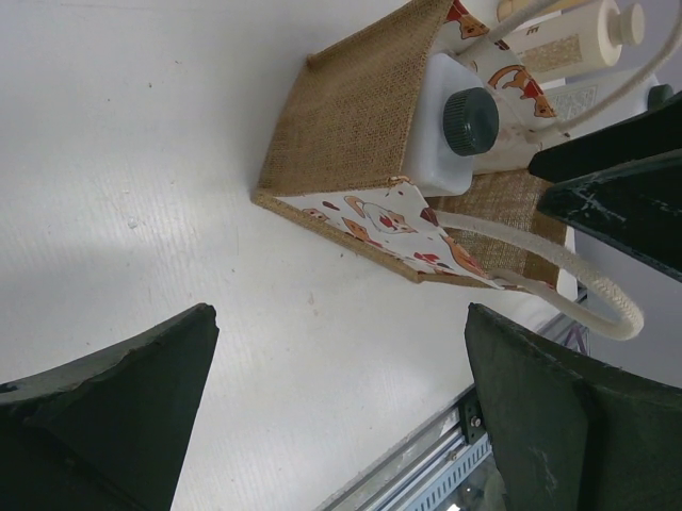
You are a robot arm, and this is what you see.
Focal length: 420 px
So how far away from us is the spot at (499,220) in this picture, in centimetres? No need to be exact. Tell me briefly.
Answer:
The distance from the camera to the spot at (499,220) is 40 cm.
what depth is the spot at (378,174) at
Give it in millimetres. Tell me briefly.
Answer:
The spot at (378,174) is at a depth of 239 mm.
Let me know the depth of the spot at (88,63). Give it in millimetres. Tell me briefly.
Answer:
The range from the camera to the spot at (88,63) is 261 mm.
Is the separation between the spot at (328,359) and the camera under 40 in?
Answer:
yes
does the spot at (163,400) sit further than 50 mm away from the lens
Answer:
yes
